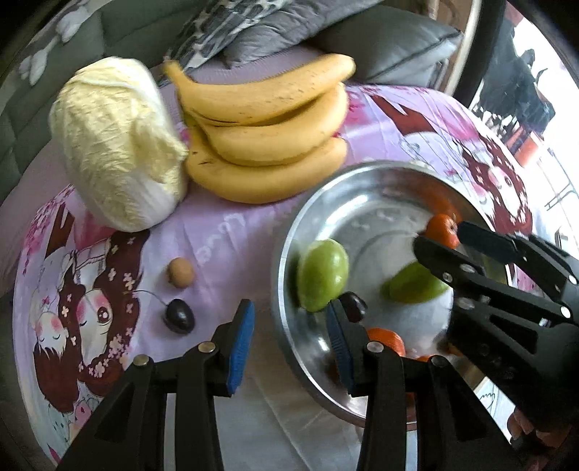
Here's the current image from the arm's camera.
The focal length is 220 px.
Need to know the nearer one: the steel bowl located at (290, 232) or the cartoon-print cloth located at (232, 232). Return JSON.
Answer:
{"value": "steel bowl"}
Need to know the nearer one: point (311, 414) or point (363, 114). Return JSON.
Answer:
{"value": "point (311, 414)"}
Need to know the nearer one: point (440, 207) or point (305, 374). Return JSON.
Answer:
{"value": "point (305, 374)"}
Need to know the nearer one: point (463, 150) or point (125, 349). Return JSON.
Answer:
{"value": "point (125, 349)"}
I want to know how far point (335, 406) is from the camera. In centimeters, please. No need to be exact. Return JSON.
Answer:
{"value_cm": 12}
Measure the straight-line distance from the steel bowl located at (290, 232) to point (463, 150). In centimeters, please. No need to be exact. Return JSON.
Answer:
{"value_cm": 32}
